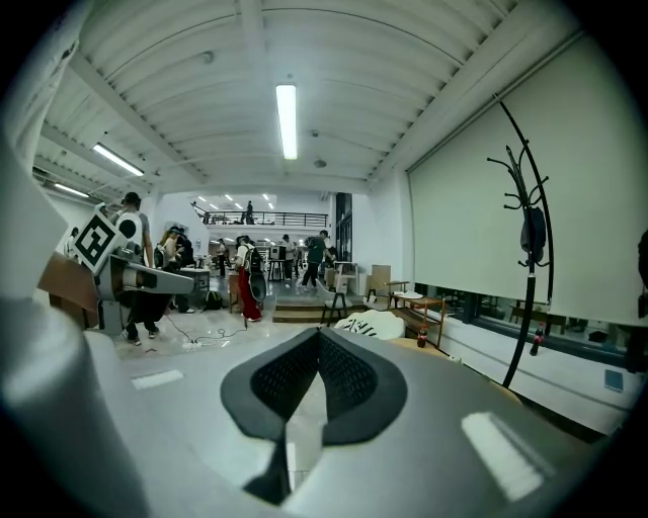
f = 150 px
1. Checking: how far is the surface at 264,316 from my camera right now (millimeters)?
2653 mm
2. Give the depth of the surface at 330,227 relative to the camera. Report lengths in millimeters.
5527 mm
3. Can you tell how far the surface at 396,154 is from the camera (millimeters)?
2069 mm
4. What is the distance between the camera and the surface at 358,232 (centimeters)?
406 cm
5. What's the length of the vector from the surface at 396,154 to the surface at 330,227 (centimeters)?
361 cm
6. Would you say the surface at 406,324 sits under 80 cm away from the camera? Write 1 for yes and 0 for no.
0
